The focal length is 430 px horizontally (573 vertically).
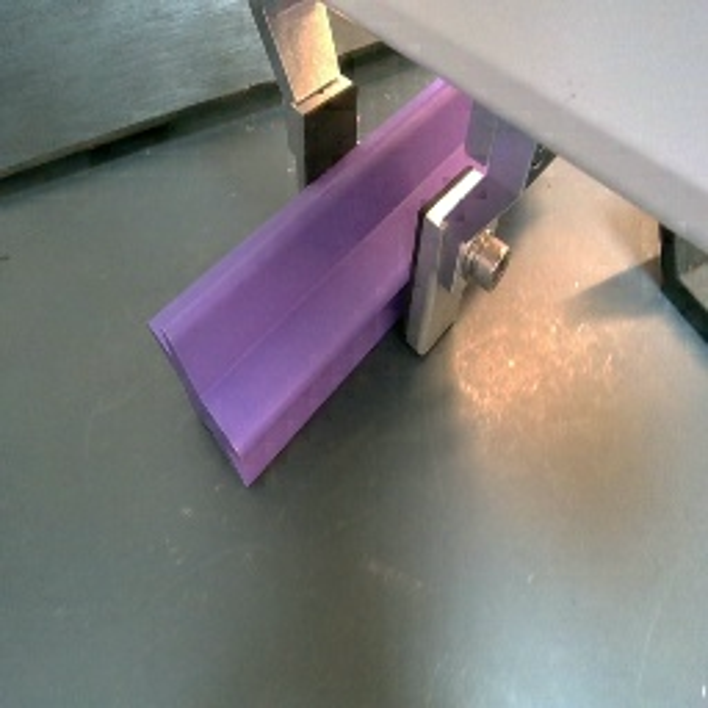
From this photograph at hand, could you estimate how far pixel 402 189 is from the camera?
0.523 ft

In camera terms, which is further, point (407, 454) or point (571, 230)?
point (571, 230)

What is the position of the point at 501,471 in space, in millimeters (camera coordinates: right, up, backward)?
(43, -24, -120)

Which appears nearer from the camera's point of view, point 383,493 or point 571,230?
point 383,493

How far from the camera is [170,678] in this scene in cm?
10.1

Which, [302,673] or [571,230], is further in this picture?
[571,230]

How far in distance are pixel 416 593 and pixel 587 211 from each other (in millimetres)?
129

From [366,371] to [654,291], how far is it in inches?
3.97

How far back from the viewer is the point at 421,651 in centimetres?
10.1

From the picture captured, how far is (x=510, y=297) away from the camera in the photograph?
0.149m

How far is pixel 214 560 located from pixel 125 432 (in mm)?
44

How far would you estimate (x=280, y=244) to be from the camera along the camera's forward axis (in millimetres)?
127

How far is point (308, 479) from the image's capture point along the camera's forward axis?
12.2 centimetres

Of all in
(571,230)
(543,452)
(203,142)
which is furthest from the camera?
(203,142)

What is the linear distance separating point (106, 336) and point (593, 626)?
160 millimetres

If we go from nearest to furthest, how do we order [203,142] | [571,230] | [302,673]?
[302,673] < [571,230] < [203,142]

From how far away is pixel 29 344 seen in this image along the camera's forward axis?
15.1cm

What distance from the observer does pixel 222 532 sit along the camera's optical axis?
11.7 centimetres

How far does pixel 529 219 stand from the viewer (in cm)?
16.6

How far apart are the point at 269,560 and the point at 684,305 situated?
0.143m

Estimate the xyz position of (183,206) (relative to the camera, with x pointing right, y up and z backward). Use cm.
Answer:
(-6.8, 4.8, -18.2)

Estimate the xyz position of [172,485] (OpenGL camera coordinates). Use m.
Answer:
(-0.049, -0.028, -0.124)

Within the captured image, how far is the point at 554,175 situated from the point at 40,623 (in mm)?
207
